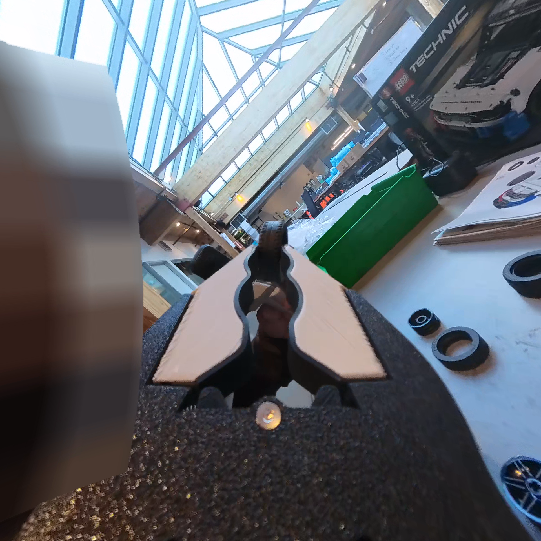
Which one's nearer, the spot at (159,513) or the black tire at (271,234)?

The spot at (159,513)

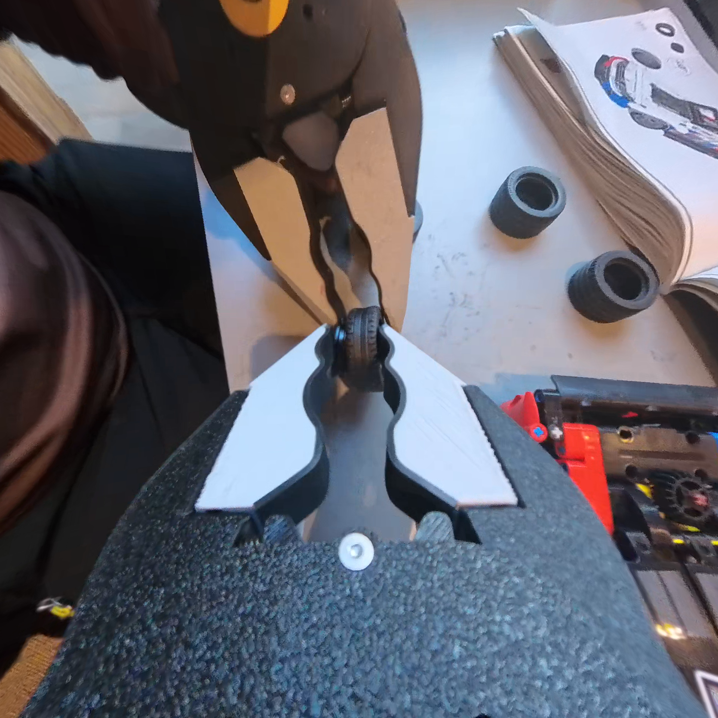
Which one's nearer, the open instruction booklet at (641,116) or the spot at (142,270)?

The open instruction booklet at (641,116)

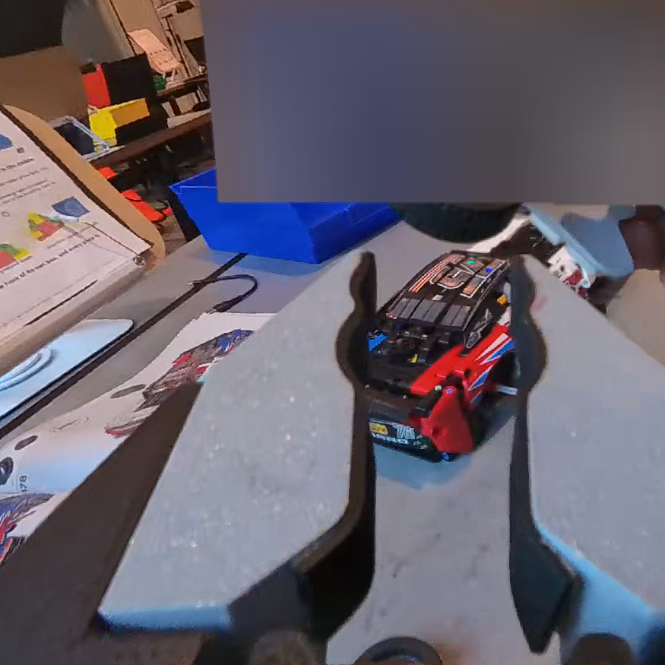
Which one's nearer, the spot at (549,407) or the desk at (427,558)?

The spot at (549,407)

